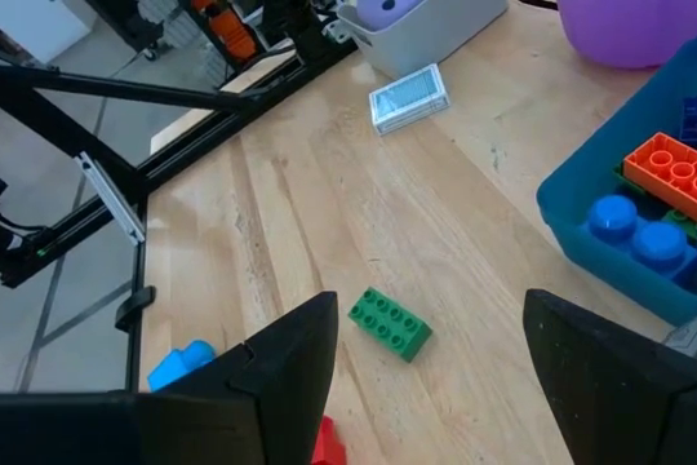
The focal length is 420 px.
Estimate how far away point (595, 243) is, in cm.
25.1
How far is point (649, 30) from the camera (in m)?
0.34
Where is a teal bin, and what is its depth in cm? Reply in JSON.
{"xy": [581, 181], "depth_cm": 29.7}
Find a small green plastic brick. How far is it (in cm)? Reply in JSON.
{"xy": [403, 333], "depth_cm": 31.7}
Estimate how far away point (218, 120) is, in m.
0.66
